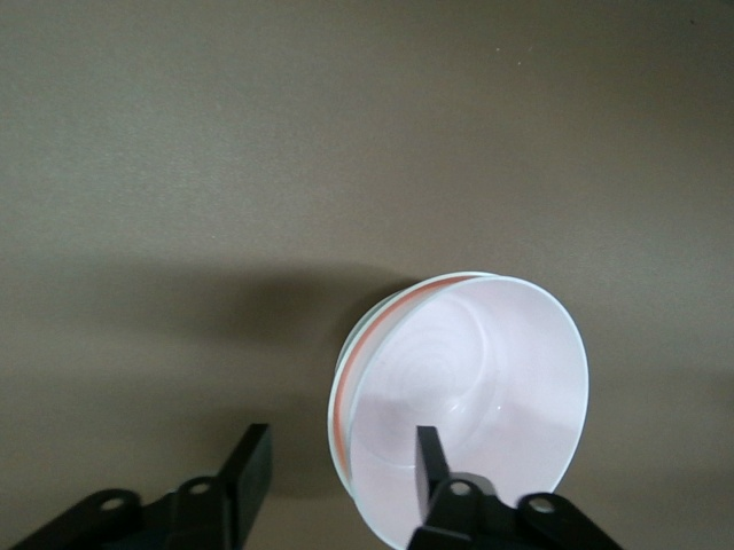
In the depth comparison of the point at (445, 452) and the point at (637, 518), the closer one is the point at (445, 452).
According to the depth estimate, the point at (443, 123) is 22 cm from the camera.
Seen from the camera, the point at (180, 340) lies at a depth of 20 cm.
